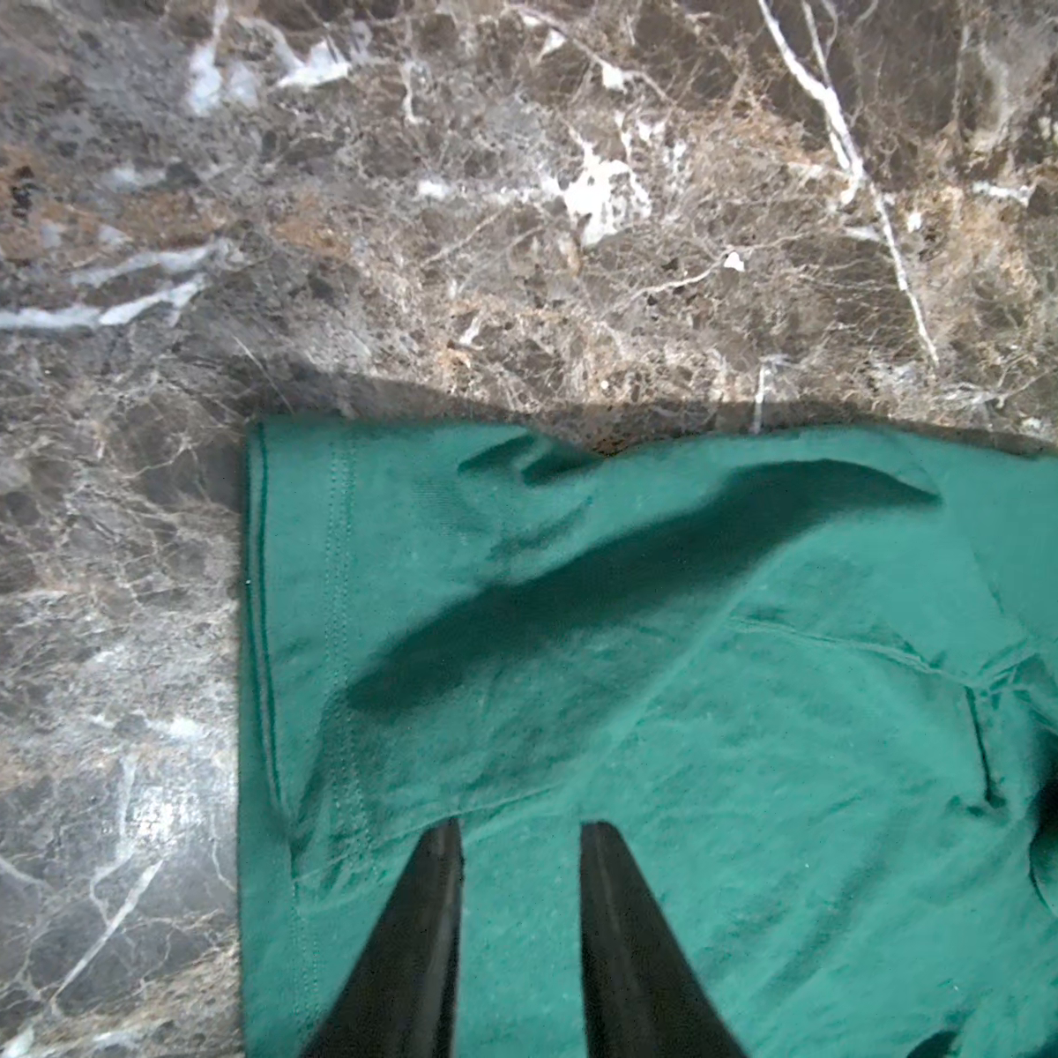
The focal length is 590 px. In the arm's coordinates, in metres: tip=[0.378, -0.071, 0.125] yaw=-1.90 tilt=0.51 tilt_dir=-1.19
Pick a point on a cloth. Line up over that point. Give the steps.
Cloth: at (845, 655)
Where the gripper would land: (380, 633)
Error right in the image ~ 0.213 m
Error up in the image ~ -0.038 m
Image right, in the arm's axes = (cos(yaw), sin(yaw)) = (cos(-1.90), sin(-1.90)) = (-0.323, -0.946)
Image up, in the arm's axes = (-sin(yaw), cos(yaw)) = (0.946, -0.323)
Move = error right * image right + error up * image up = 0.213 * (-0.323, -0.946) + (-0.038) * (0.946, -0.323) = (-0.105, -0.189) m
Target = tip + move = (0.378, -0.071) + (-0.105, -0.189) = (0.273, -0.260) m
Length of the move = sqrt((-0.105)**2 + (-0.189)**2) = 0.216 m
Already lined up (within 0.02 m)? 0.216 >= 0.02, so no
